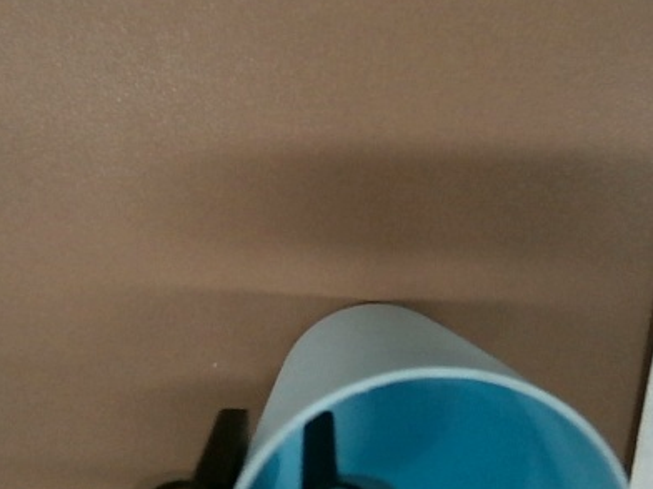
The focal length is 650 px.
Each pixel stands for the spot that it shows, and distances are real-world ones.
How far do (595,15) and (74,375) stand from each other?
0.614 ft

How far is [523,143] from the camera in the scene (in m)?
0.19

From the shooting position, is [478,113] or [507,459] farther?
[478,113]

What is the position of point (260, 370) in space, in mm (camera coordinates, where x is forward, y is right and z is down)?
(197, -20, 38)

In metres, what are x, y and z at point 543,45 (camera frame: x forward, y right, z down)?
(0.184, 0.062, -0.057)

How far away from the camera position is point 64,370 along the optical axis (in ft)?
0.65

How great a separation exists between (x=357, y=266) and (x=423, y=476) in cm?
6.4

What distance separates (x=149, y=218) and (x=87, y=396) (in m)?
0.06

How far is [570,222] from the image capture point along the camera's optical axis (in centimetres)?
19.2

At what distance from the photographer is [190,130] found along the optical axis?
186 millimetres

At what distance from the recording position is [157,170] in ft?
0.62

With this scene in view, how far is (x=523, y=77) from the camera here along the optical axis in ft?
0.61

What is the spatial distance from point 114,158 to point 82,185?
0.49 inches

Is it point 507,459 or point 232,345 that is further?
point 232,345

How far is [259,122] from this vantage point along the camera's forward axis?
18.6 centimetres

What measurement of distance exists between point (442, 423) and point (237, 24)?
0.428 ft

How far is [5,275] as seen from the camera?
19.2 cm

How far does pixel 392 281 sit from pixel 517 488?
66 millimetres

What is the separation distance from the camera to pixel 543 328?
0.20m

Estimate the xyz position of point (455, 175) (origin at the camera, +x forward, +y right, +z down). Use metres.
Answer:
(0.189, 0.038, -0.020)
